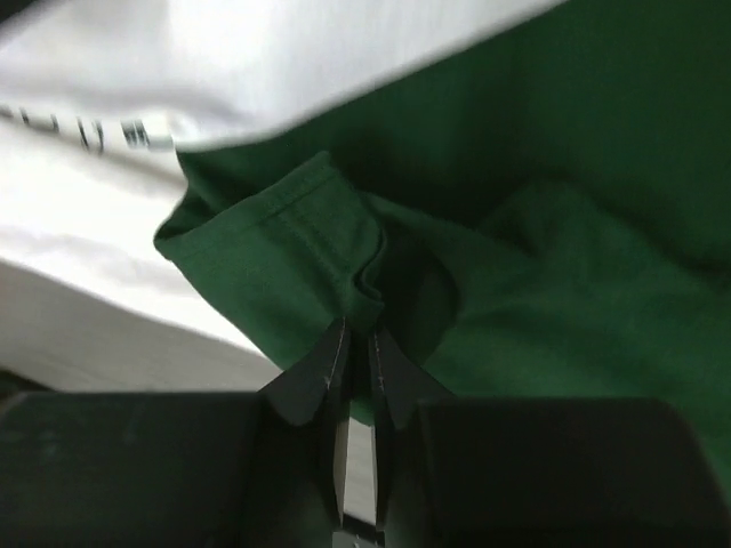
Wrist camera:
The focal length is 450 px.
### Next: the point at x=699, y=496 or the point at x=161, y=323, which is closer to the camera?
The point at x=699, y=496.

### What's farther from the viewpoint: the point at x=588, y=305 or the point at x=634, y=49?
The point at x=588, y=305.

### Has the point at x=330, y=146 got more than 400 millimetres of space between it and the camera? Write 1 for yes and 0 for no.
0

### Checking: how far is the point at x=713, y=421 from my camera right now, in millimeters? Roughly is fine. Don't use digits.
One hundred sixty-five millimetres.

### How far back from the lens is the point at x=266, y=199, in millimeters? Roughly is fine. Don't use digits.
One hundred fifty-nine millimetres.

